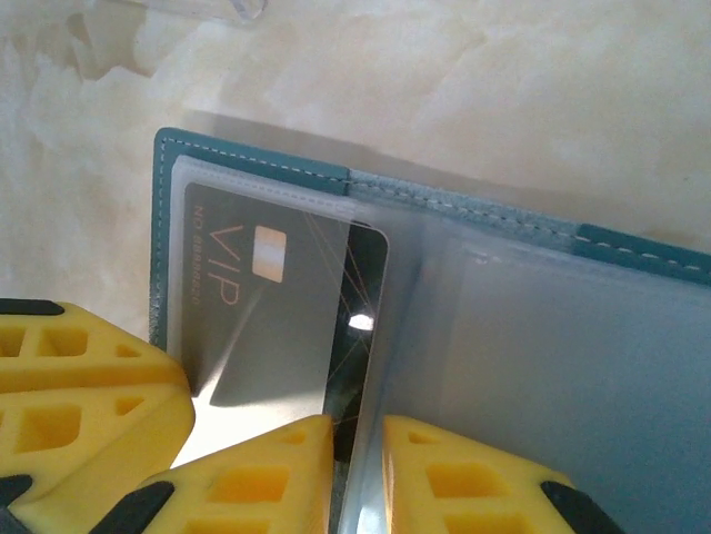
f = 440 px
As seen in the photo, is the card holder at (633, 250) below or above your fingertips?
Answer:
Above.
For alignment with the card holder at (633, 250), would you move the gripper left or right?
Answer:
Right.
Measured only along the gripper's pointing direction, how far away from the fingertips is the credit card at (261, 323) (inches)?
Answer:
Roughly 0.7 in.
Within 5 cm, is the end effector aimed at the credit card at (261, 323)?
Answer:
Yes.
